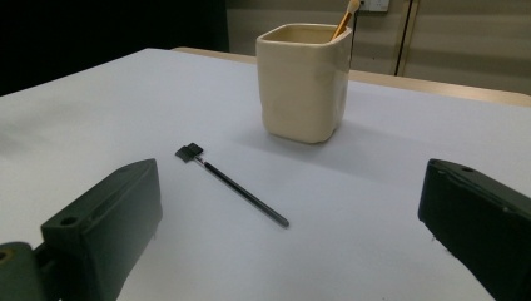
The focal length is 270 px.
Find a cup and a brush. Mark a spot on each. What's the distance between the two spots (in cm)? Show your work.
Cup: at (303, 79), depth: about 25.8 cm
Brush: at (232, 183), depth: about 26.0 cm
Offset across the image: about 12.0 cm
Depth offset = 26.0 - 25.8 = 0.2 cm
Total distance = sqrt(offset across the image^2 + depth offset^2) = sqrt(12.0^2 + 0.2^2) = 12.0 cm
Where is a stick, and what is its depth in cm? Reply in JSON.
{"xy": [346, 19], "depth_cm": 28.0}
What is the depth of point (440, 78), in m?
1.35
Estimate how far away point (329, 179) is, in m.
0.26
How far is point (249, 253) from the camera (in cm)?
20.1
